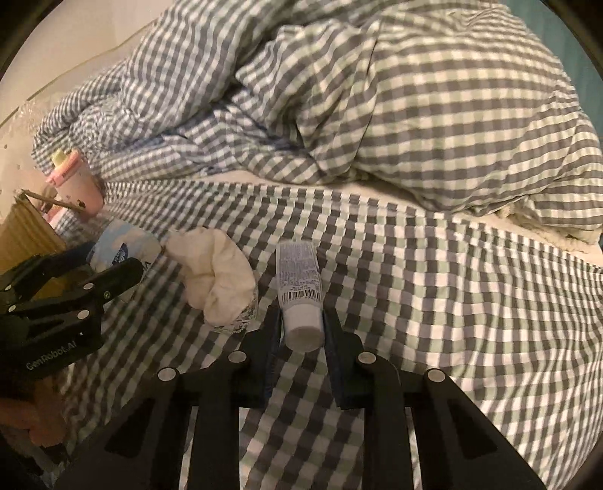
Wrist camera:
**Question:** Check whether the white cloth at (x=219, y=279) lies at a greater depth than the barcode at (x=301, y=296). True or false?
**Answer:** true

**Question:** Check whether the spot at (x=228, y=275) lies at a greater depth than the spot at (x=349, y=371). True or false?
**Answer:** true

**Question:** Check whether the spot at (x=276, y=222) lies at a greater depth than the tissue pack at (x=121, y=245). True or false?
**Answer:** true

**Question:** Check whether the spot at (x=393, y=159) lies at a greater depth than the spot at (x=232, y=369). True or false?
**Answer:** true

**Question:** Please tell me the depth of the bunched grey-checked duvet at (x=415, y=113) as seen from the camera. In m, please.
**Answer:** 0.138

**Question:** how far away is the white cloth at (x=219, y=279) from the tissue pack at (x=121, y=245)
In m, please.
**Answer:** 0.083

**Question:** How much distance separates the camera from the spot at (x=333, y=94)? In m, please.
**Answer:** 0.159

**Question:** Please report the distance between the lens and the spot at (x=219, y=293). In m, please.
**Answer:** 0.162

